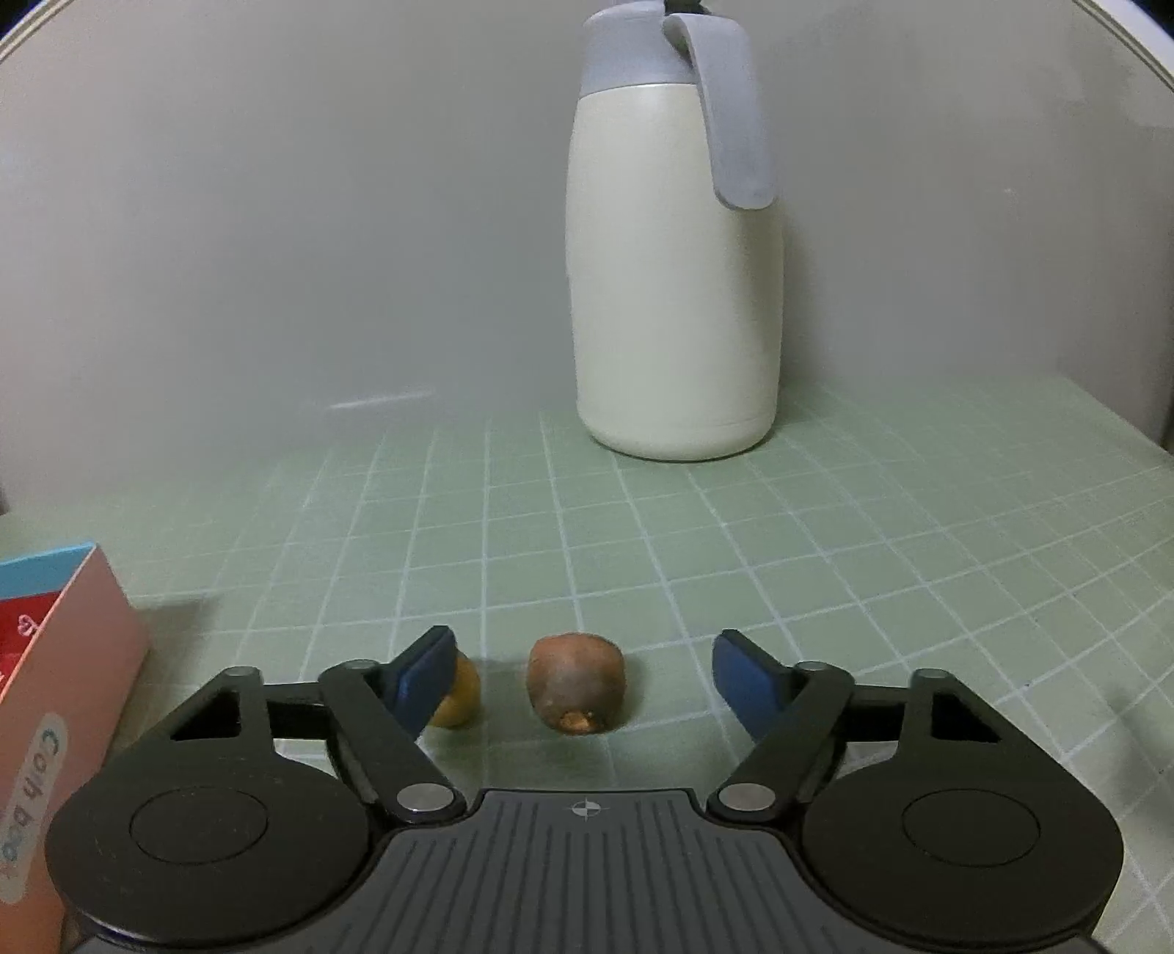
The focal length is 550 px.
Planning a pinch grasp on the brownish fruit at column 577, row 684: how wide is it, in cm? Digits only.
3.0
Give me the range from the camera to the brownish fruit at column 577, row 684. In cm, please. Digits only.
15.3
